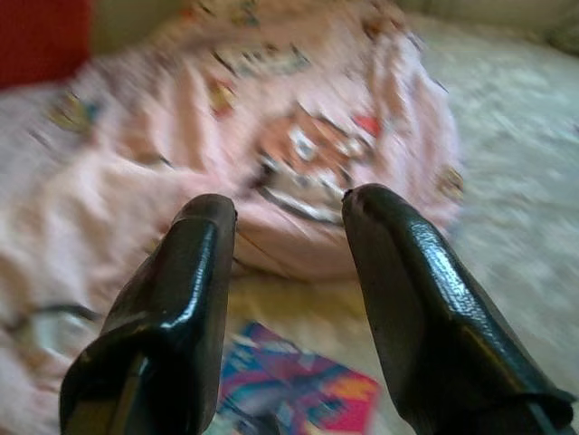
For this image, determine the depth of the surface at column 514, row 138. Roughly 710 mm from the viewpoint.
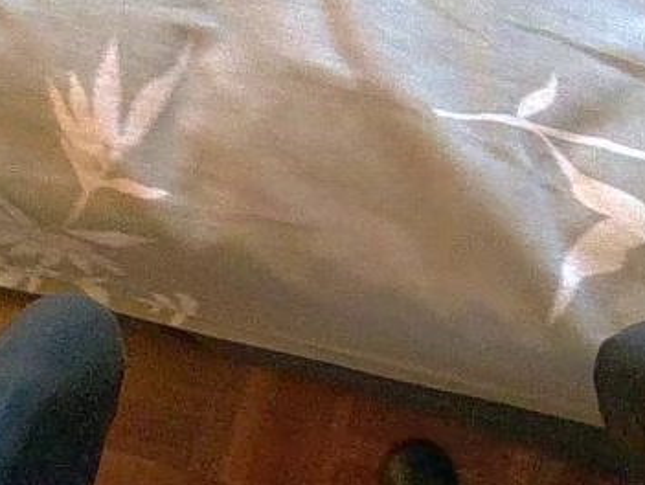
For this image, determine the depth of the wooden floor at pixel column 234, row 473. Roughly 682 mm from the viewpoint.
